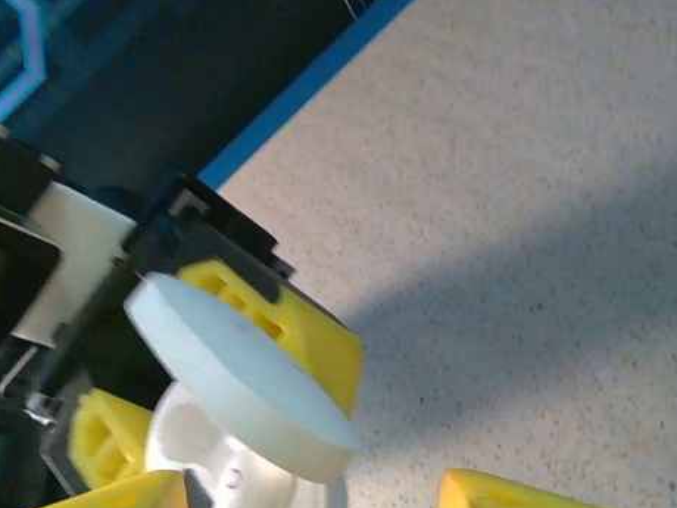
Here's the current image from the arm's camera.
the spot at x=539, y=279 range from camera - 42.1cm
nearest to cam (the spot at x=93, y=435|the spot at x=358, y=265) - the spot at x=93, y=435
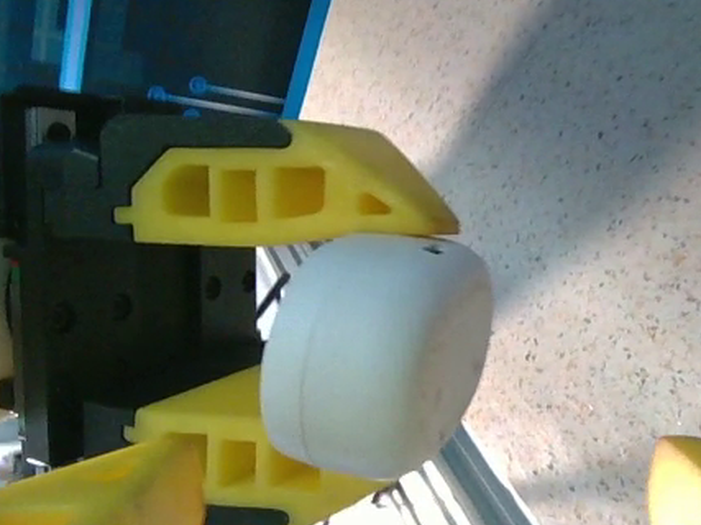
the spot at x=151, y=401 range from camera - 14.6cm
nearest to cam (the spot at x=7, y=205|the spot at x=637, y=271) - the spot at x=7, y=205
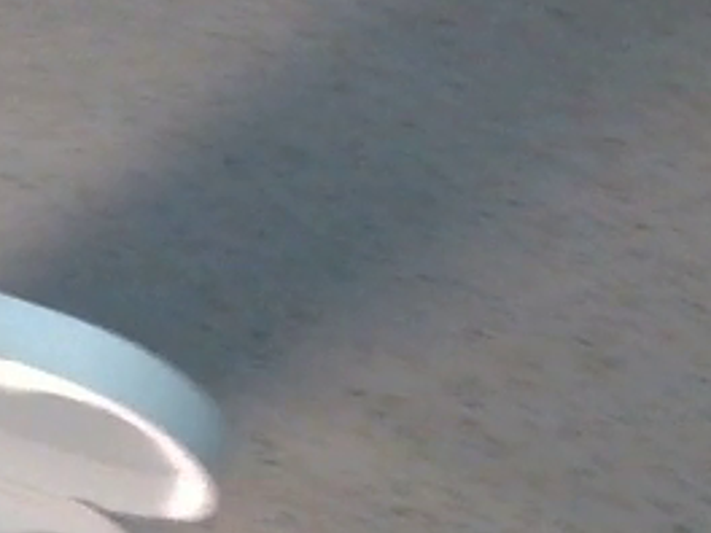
the spot at x=443, y=20 range from camera - 46.4cm
nearest to cam (the spot at x=227, y=187|the spot at x=36, y=458) - the spot at x=36, y=458
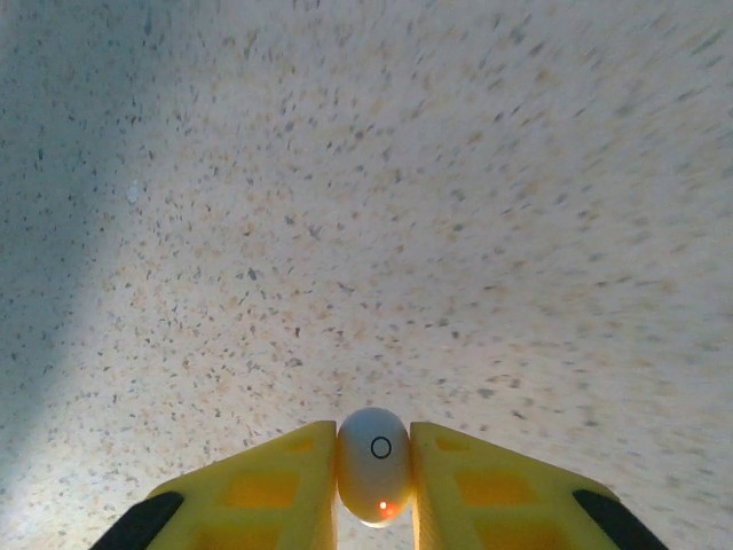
the spot at x=627, y=283 range from camera - 13.1cm
nearest to cam (the spot at x=389, y=187|the spot at x=129, y=252) - the spot at x=389, y=187
